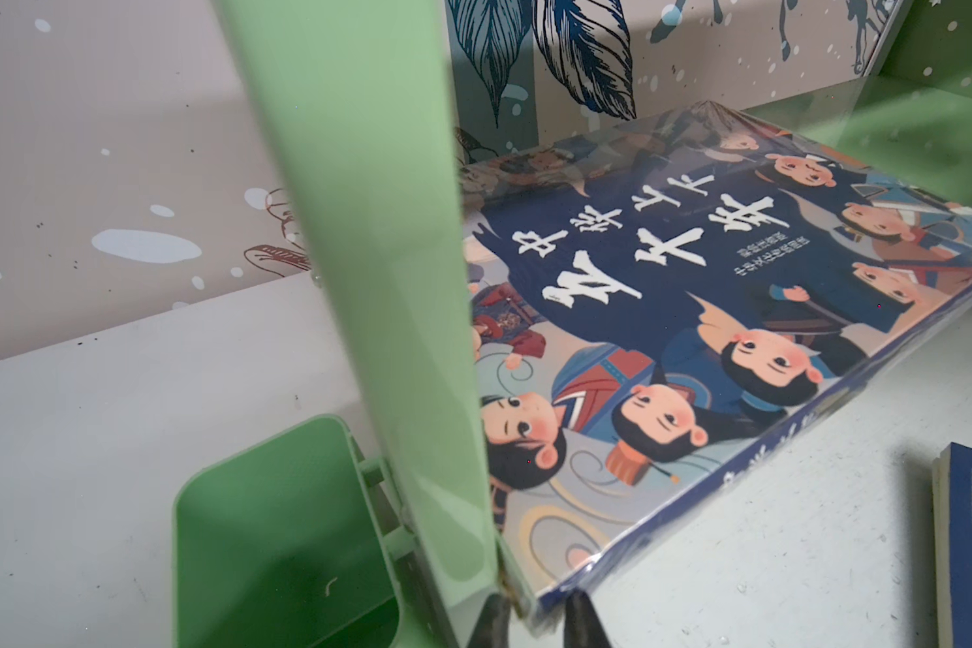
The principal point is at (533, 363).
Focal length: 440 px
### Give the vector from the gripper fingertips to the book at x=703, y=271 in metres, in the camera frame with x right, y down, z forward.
(0.062, -0.080, 0.066)

